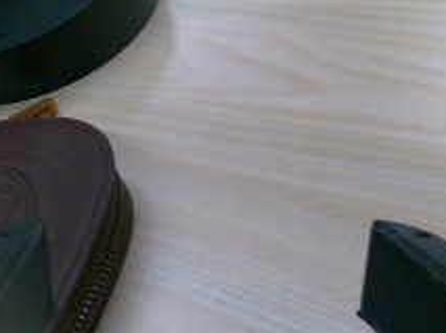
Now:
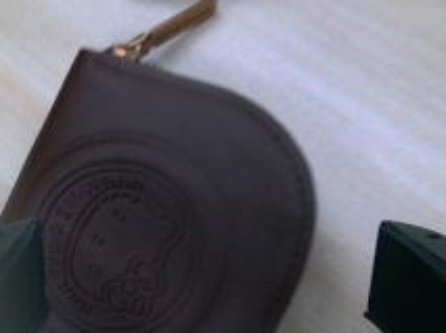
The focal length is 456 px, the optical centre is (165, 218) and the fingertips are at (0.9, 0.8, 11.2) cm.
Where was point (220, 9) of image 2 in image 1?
[59, 108]
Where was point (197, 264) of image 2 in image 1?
[32, 214]
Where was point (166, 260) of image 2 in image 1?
[8, 218]
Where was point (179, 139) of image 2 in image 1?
[20, 147]
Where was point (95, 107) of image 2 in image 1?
out of view
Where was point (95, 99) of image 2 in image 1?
out of view
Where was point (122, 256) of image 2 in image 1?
out of view
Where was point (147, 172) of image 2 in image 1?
out of view
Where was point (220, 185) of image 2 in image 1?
[48, 163]
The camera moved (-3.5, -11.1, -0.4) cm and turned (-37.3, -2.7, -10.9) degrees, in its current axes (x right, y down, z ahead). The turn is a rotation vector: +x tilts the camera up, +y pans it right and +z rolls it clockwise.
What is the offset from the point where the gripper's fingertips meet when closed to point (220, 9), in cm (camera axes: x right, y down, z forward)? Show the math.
Same point in image 1: (59, 108)
Lens distortion: small
Without the rotation = (59, 108) rotated by (37.3, 2.7, 10.9) degrees = (104, -369)
Disparity in y = -369 − 9 = -378 px
Pixels from centre = -369 − 218 = -587 px
Depth = (focal length × move down − pixels from centre × move ahead) ÷ disparity = (456 × (-11.1) − (-587) × (-0.4)) ÷ (-378) = (-5061.6 − 234.8) ÷ (-378) = -5296.4 ÷ (-378) = 14.0 cm
Right of the camera = (x − centre x) × depth ÷ focal length = (220 − 165) × 14.0 ÷ 456 = 1.7 cm
Down from the camera = (y − centre y) × depth ÷ focal length = (9 − 218) × 14.0 ÷ 456 = -6.4 cm
Offset = (right, down, depth) − fingertips = (1.7, -6.4, 14.0) − (0.9, 0.8, 11.2) = (0.8, -7.2, 2.8) cm
Between the fingers? no
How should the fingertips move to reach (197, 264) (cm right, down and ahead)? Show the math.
Same point in image 1: (32, 214)
Lens distortion: small
Without the rotation = (32, 214) rotated by (37.3, 2.7, 10.9) degrees = (59, -165)
Disparity in y = -165 − 264 = -429 px
Pixels from centre = -165 − 218 = -383 px
Depth = (focal length × move down − pixels from centre × move ahead) ÷ disparity = (456 × (-11.1) − (-383) × (-0.4)) ÷ (-429) = (-5061.6 − 153.2) ÷ (-429) = -5214.8 ÷ (-429) = 12.2 cm
Right of the camera = (x − centre x) × depth ÷ focal length = (197 − 165) × 12.2 ÷ 456 = 0.9 cm
Down from the camera = (y − centre y) × depth ÷ focal length = (264 − 218) × 12.2 ÷ 456 = 1.2 cm
Offset = (right, down, depth) − fingertips = (0.9, 1.2, 12.2) − (0.9, 0.8, 11.2) = (0.0, 0.4, 1.0) cm
Between the fingers? maybe
